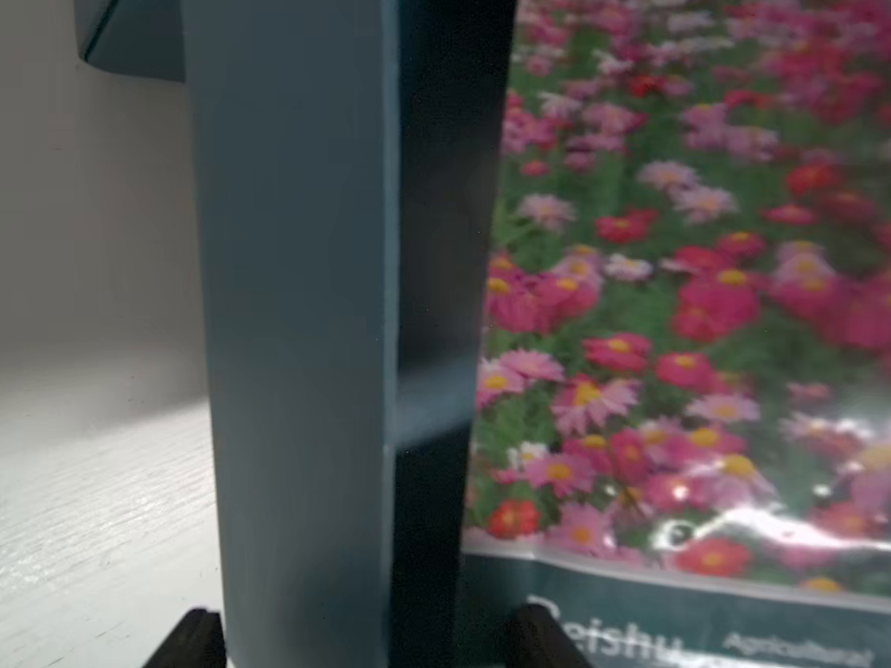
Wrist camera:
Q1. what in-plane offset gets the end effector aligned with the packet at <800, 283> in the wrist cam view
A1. 0.069 metres to the right, then 0.055 metres up

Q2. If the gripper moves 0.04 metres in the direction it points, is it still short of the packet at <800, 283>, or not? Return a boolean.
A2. false

